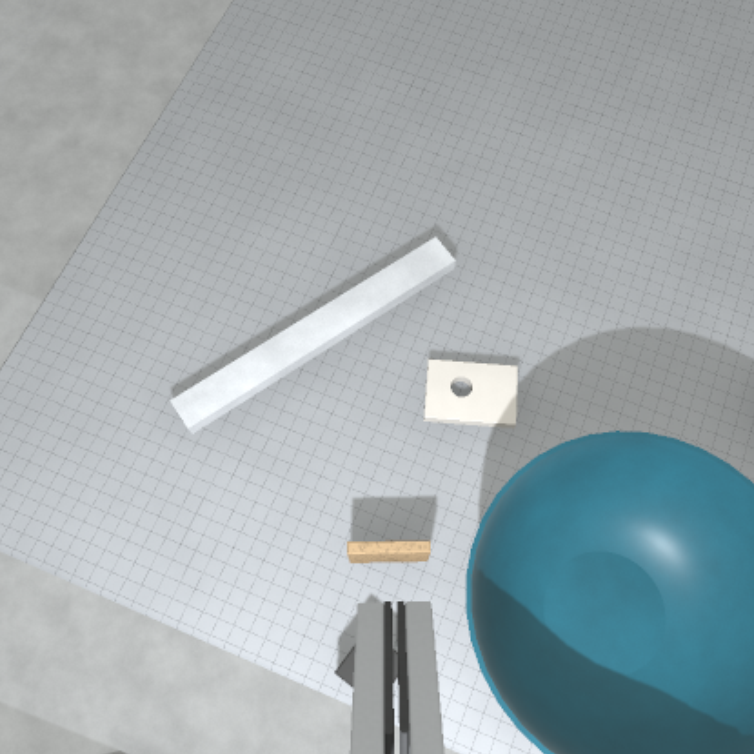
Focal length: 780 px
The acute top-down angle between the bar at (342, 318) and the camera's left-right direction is 35°.
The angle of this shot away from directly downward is 22°.
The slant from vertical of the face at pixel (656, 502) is 38°.
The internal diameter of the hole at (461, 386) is 1.5 cm.
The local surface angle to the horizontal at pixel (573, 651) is 1°.
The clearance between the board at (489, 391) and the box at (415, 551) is 8.8 cm.
